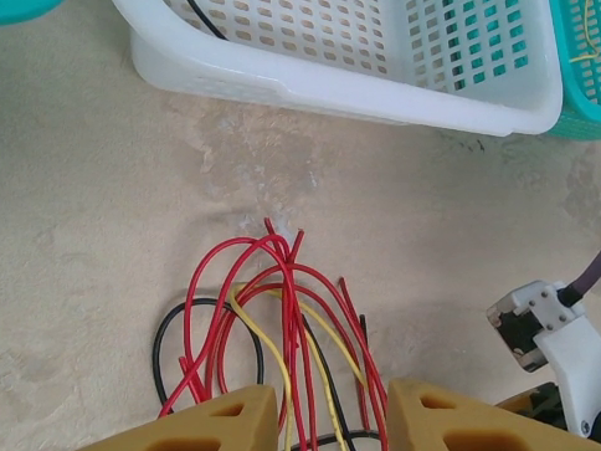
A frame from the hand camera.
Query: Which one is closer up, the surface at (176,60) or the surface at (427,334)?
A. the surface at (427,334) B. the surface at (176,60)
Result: B.
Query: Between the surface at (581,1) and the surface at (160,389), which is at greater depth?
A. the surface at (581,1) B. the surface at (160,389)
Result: A.
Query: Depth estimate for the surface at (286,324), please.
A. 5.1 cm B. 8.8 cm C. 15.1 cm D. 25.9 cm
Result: D.
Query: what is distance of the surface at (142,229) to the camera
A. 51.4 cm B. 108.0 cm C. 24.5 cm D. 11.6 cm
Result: C.
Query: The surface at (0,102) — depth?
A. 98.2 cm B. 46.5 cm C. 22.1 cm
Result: C.
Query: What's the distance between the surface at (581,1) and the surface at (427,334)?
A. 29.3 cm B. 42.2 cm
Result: B.
